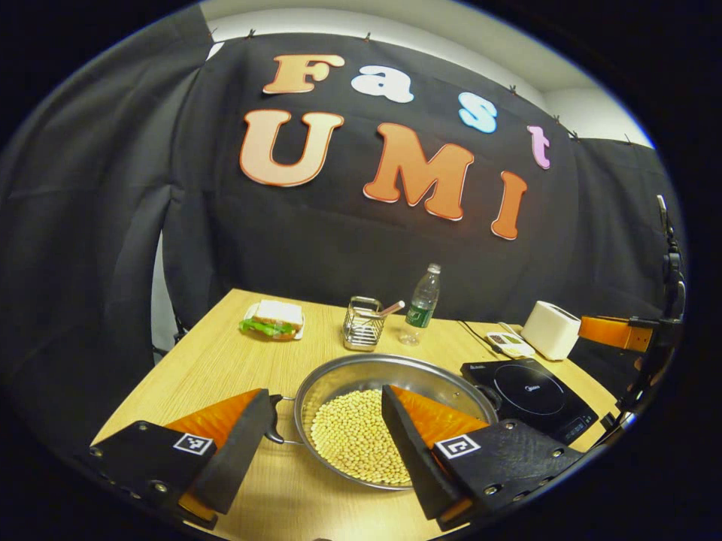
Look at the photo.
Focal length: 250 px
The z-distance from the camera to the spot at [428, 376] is 35.3cm.
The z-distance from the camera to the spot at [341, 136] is 64.9cm.
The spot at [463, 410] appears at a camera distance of 28.7cm.
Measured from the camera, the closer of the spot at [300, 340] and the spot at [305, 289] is the spot at [300, 340].
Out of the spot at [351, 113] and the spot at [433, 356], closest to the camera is the spot at [433, 356].
